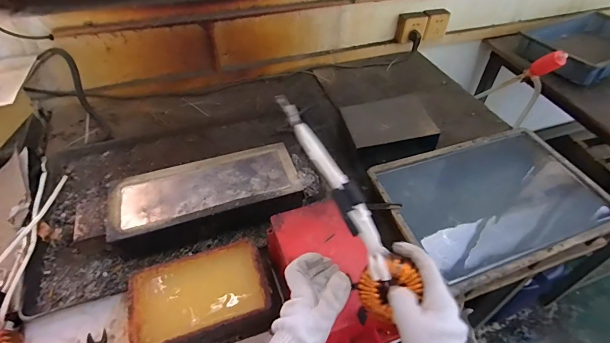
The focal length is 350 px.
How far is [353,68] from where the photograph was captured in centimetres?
112.6

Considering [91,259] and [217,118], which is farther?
[217,118]

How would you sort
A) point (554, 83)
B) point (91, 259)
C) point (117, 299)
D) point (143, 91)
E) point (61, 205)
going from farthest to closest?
1. point (554, 83)
2. point (143, 91)
3. point (61, 205)
4. point (91, 259)
5. point (117, 299)

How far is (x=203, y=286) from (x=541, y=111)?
81.72 inches

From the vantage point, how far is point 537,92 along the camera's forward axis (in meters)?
1.130

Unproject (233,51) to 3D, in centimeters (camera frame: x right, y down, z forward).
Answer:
(-21.2, -35.8, 104.3)

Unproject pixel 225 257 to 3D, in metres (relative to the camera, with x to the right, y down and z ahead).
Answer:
(-0.133, 0.145, 0.598)

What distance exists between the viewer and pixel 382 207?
2.192ft

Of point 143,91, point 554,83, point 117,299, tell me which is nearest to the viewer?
point 117,299

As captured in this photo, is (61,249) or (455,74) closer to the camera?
(61,249)

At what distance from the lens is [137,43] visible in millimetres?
940

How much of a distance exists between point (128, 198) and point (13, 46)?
55.4 cm

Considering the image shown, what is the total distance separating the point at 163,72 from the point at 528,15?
4.463 feet

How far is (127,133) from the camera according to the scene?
2.964 ft

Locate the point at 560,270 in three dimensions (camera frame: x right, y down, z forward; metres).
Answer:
(0.892, 0.344, 1.189)

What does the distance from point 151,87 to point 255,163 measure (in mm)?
517

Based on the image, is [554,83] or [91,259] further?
[554,83]

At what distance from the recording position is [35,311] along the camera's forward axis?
590 mm

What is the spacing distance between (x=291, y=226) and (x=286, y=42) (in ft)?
2.283

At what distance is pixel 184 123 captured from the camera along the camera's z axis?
940mm

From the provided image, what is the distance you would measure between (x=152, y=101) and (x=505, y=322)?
60.26 inches

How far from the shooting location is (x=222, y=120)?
3.053 feet

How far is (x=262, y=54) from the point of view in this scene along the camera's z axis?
3.512 feet
